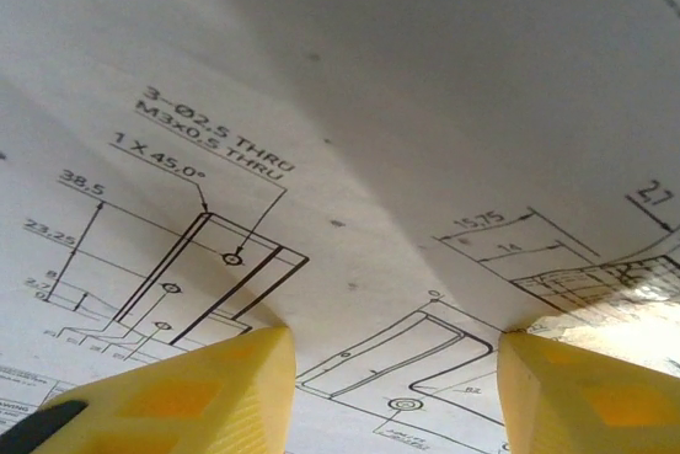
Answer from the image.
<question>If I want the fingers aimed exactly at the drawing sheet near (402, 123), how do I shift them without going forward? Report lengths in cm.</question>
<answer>0.0 centimetres right, then 5.2 centimetres up</answer>
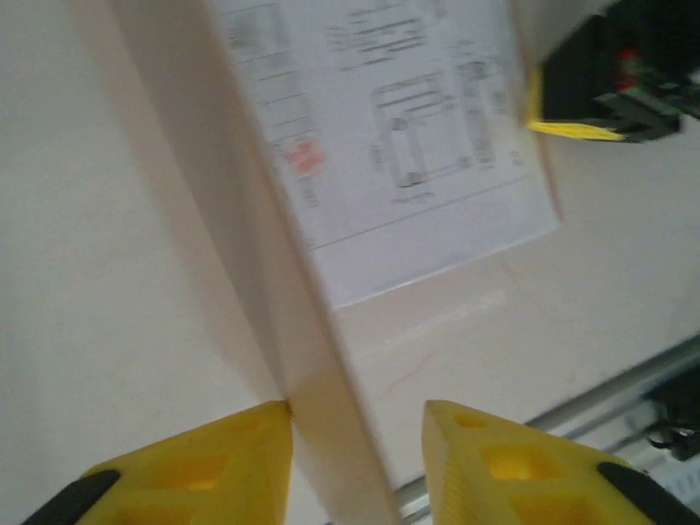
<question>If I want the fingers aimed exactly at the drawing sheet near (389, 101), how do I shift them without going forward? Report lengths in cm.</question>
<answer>2.2 centimetres right, then 4.6 centimetres up</answer>
